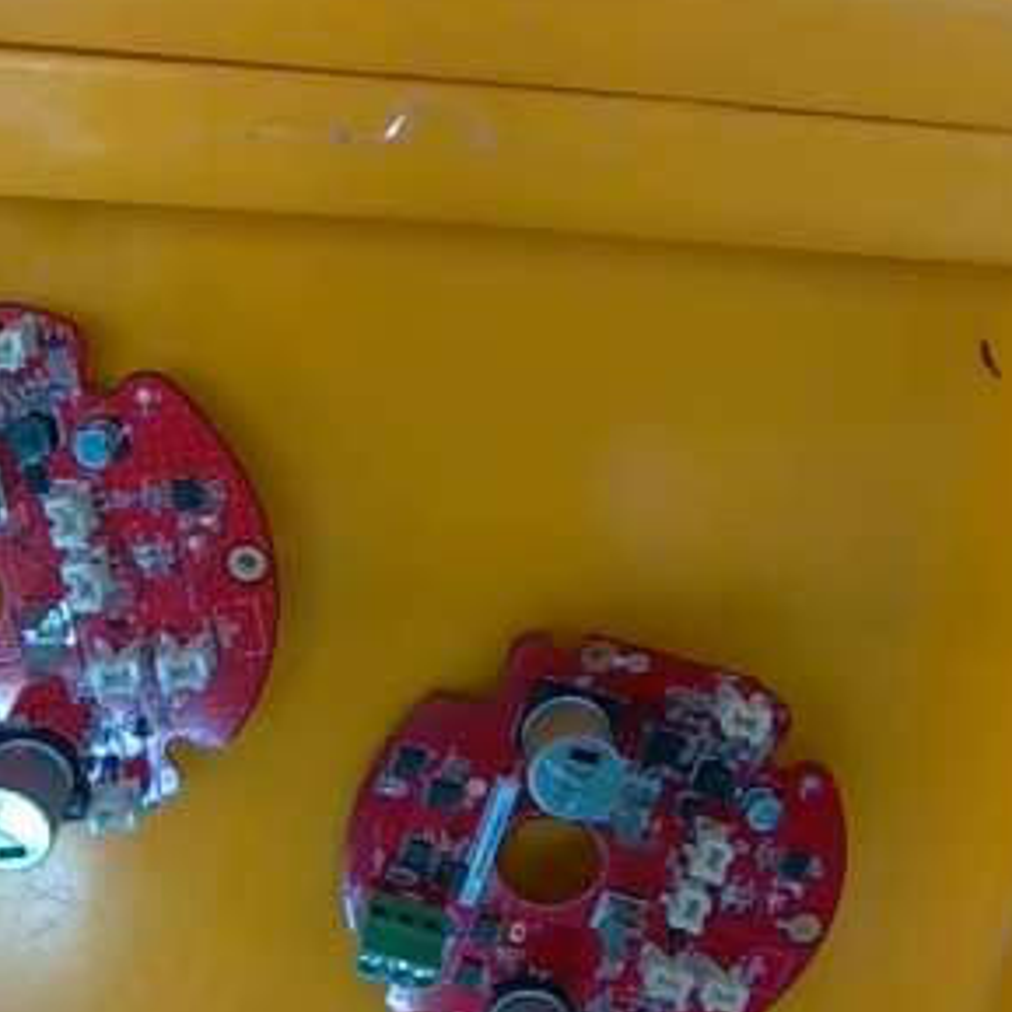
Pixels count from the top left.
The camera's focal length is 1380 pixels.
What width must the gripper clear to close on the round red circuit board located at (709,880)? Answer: 9.1 cm
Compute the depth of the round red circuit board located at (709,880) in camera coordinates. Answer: 24.9 cm
